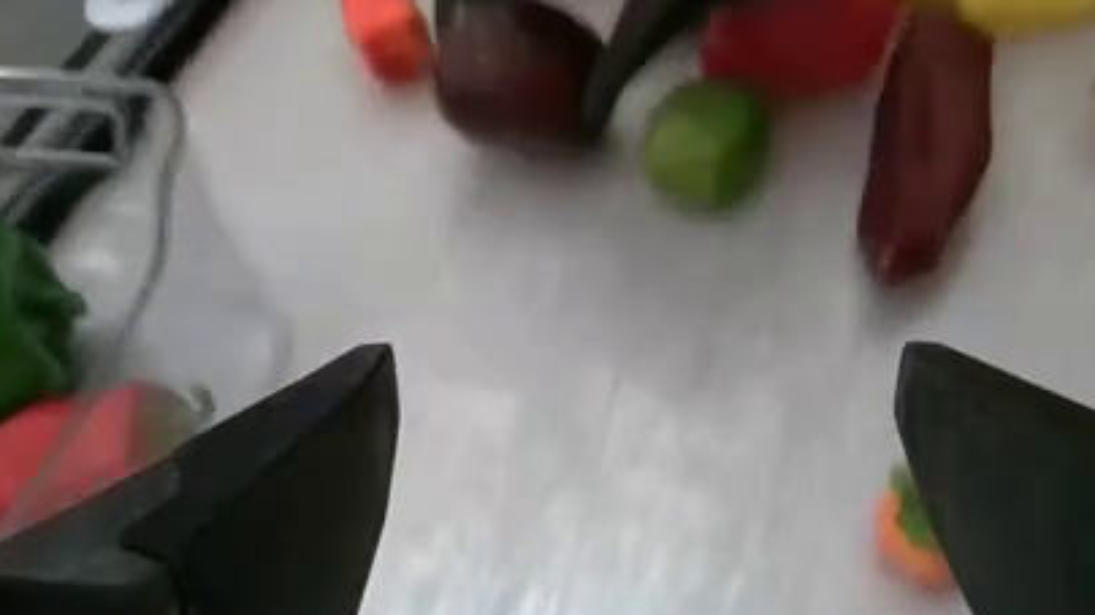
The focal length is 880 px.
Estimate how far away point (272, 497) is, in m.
0.07
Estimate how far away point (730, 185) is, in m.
0.33
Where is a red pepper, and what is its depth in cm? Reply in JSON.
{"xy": [933, 104], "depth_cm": 31.4}
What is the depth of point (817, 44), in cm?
33.3
